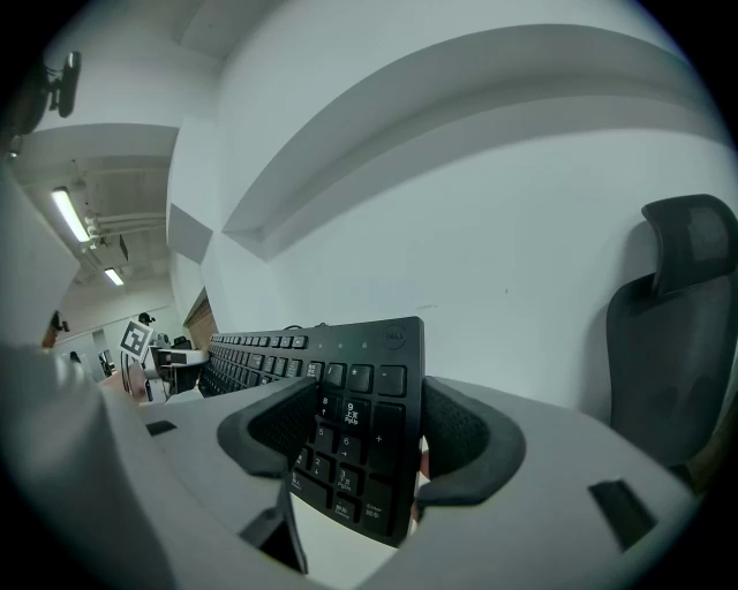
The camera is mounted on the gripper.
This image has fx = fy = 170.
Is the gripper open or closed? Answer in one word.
Open
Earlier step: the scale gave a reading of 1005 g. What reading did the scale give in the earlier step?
1005 g
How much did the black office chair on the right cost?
I can't tell the chair's price from the photo.
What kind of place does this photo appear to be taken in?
It appears to be an indoor room like an office or lab, with white walls and ceiling lights.
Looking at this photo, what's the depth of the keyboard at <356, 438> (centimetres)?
8.5
